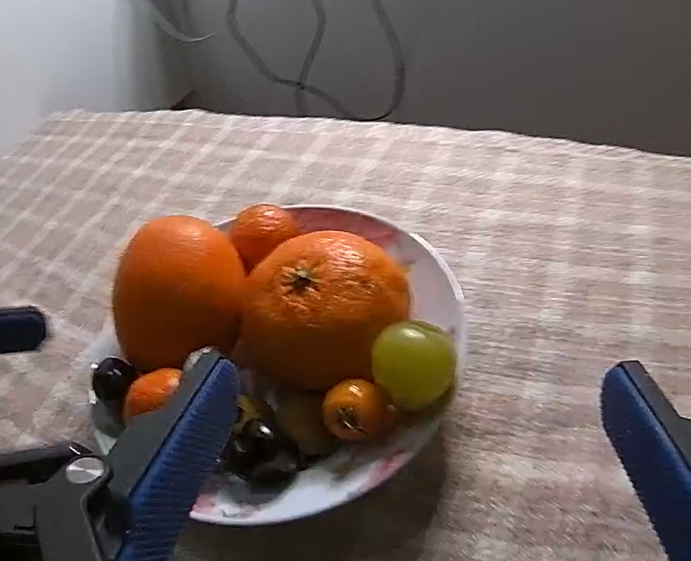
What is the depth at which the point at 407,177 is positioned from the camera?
13.81 inches

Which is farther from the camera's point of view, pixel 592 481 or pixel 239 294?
pixel 239 294

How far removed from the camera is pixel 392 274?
21.9 centimetres

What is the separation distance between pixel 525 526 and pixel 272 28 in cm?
68.2

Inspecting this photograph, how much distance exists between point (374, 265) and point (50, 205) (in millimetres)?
351

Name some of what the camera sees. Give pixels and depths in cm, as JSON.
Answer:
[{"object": "small orange fruit", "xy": [354, 408], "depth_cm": 18.8}, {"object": "table", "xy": [583, 239], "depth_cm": 28.2}, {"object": "green grape-like fruit", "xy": [412, 361], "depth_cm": 18.6}, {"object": "flowered white plate", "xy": [437, 281], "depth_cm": 24.1}]

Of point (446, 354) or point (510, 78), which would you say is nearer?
point (446, 354)

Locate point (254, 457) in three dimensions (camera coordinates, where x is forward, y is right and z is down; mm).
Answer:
(185, -34, 65)

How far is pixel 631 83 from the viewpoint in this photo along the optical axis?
21.31 inches

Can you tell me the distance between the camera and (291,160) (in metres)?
0.393

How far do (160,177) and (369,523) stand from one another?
0.322 meters

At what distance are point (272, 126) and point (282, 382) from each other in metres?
0.282

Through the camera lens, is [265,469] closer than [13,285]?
Yes

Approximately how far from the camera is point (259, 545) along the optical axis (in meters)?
0.198

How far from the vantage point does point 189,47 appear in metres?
0.775

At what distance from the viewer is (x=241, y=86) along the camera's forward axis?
0.783m

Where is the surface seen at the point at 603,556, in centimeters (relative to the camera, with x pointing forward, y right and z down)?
(16.4, 9.3, 10.9)

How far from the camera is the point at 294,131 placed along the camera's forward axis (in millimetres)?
423
